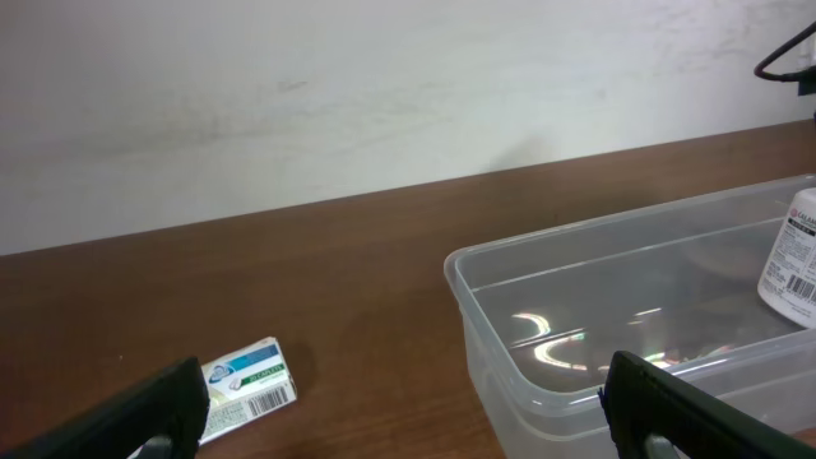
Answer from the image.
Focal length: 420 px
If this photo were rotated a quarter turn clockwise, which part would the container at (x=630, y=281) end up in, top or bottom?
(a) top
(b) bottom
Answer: b
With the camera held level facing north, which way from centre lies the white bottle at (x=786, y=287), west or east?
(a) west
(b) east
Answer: b
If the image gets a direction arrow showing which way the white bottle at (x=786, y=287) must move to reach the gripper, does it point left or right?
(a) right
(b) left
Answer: b
